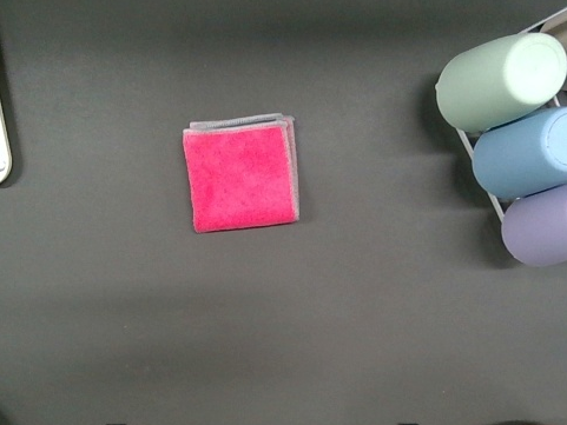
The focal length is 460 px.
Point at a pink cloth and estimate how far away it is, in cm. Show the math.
Position in the image: (242, 176)
Opposite edges: (188, 178), (297, 167)
Span in the image = sqrt((297 - 188)^2 + (178 - 167)^2) = 110 px
True span ≈ 12.2 cm
Distance from the camera = focal length * true span / span in the image = 460 * 12.2 / 110 = 51.0 cm
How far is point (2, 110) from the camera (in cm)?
51.8
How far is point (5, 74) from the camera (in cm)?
51.1
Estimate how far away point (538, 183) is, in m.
0.392
